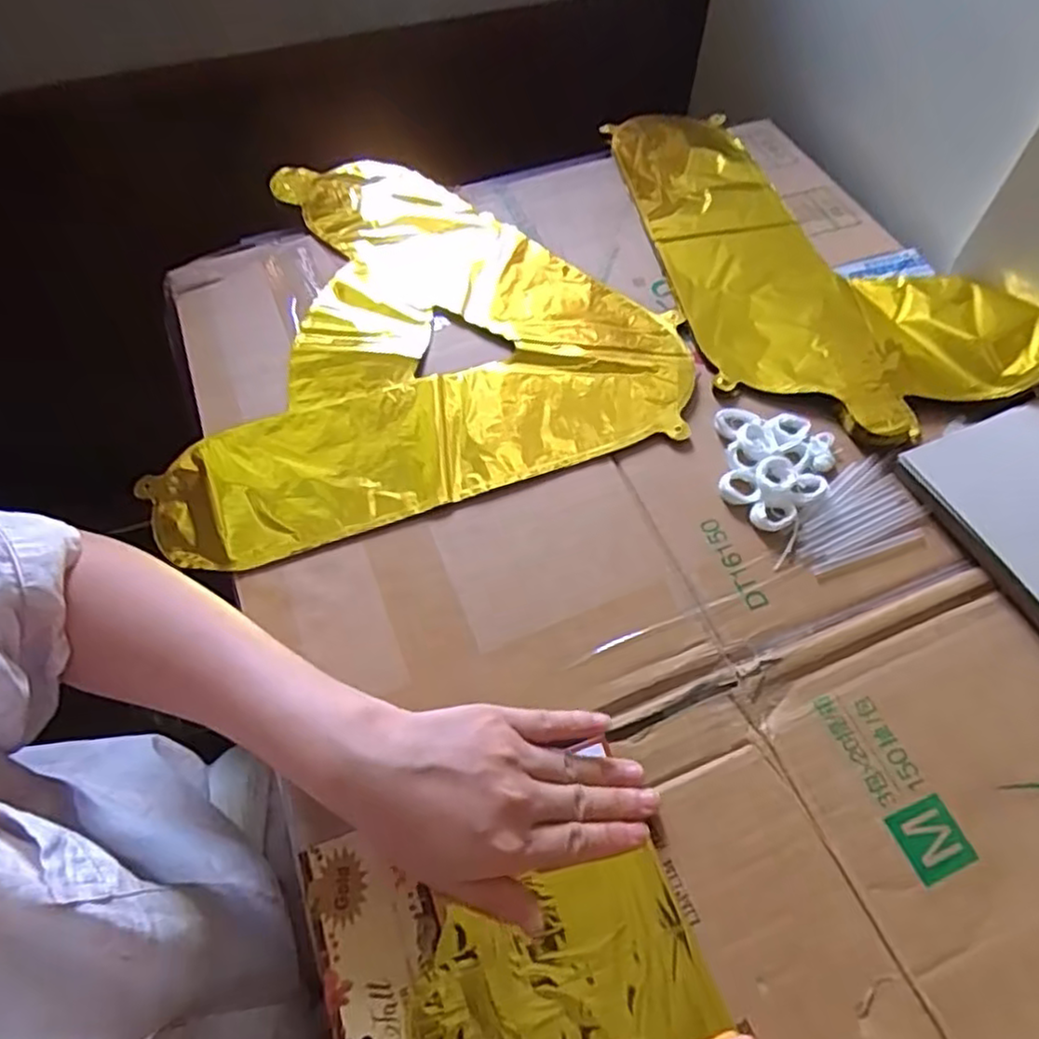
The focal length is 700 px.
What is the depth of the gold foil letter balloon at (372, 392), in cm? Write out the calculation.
Opposite edges: (133, 488), (676, 326)
Real span: about 42.5 cm
Span in pixels = sqrt((676 - 133)^2 + (488 - 326)^2) = 567 px
Distance from the camera = focal length * real span / span in pixels = 700 * 42.5 / 567 = 52.5 cm
